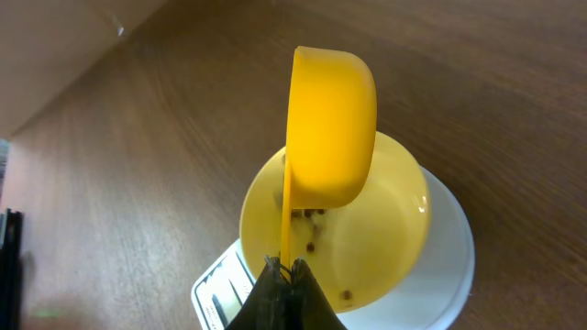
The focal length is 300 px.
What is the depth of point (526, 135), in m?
0.237
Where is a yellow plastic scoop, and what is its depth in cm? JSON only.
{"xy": [333, 102], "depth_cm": 10.4}
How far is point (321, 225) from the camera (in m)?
0.223
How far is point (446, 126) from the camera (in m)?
0.270
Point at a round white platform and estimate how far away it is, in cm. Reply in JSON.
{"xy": [423, 305], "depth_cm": 17.5}
